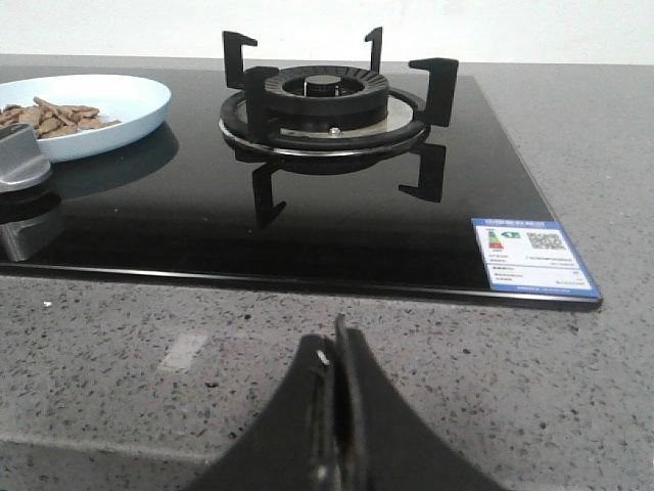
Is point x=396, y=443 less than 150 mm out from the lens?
Yes.
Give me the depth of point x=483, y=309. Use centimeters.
Around 22.5 cm.
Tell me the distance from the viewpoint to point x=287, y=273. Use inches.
Around 9.3 in.
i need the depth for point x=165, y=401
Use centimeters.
Around 18.1 cm.
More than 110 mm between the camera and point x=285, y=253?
Yes.
